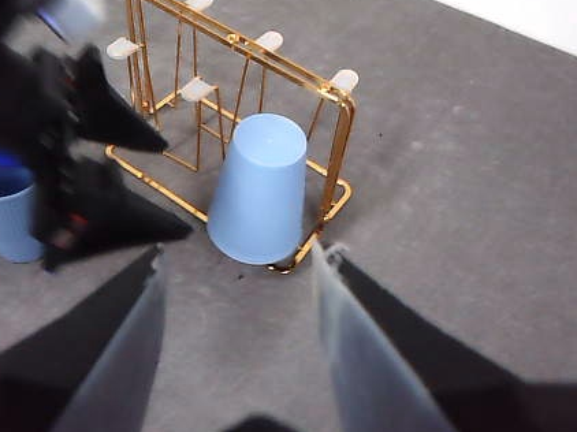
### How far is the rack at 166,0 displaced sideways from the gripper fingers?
Left: 7.2 cm.

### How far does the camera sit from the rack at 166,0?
52.0 cm.

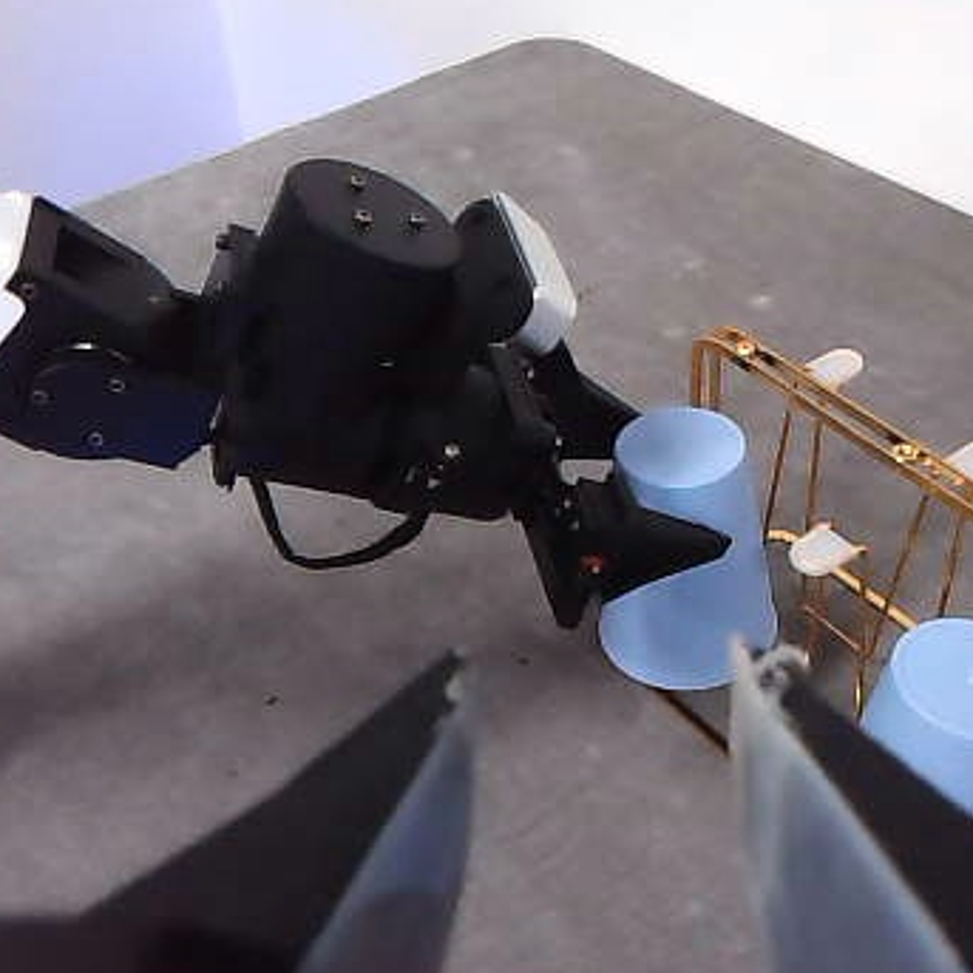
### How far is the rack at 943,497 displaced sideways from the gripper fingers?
Right: 11.9 cm.

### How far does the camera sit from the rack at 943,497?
47.8 cm.

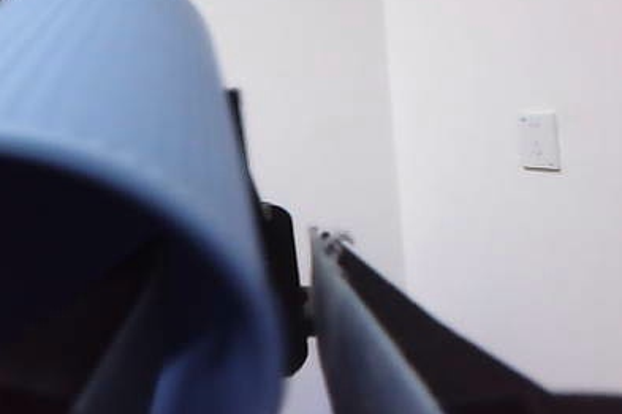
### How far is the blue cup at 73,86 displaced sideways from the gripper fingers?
Left: 2.9 cm.

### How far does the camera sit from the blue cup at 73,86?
11.2 cm.

